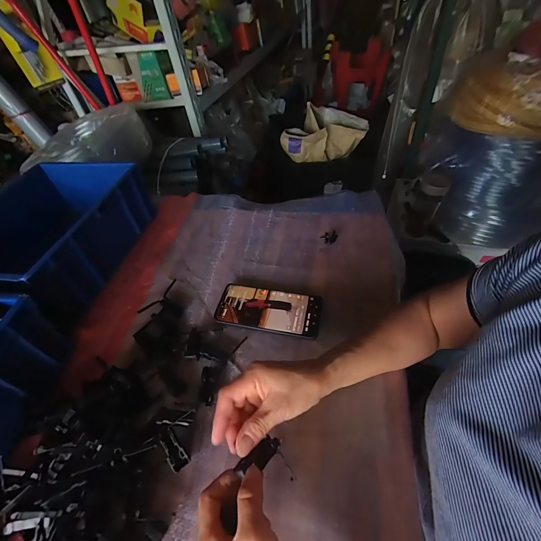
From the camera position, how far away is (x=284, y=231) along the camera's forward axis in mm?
612

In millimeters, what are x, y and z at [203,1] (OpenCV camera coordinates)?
(-227, -918, 995)

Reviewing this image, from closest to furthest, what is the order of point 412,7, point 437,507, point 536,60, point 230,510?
point 437,507, point 230,510, point 536,60, point 412,7

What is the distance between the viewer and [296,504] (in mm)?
307

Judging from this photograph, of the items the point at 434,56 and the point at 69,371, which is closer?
the point at 69,371

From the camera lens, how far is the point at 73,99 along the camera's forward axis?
1.03 m

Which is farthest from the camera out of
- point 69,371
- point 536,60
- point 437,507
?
point 536,60

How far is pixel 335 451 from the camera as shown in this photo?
33.5 cm

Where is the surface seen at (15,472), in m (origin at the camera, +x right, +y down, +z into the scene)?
(-0.277, 0.219, 0.317)

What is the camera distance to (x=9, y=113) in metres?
1.41

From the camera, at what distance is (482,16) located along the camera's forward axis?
76.7 cm

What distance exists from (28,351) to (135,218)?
0.33 m

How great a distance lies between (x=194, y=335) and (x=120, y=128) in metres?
0.69

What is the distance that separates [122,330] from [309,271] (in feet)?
1.08

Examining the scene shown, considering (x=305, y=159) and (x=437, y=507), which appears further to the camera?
(x=305, y=159)

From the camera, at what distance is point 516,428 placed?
18.5 cm

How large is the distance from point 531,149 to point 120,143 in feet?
3.44

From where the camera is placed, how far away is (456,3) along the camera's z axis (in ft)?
2.62

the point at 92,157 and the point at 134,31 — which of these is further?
the point at 134,31

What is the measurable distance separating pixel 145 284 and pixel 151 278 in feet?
0.05

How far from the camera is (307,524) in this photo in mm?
295

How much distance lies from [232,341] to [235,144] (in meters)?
0.99

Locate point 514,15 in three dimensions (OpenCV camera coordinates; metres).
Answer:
(0.605, -0.632, 0.722)
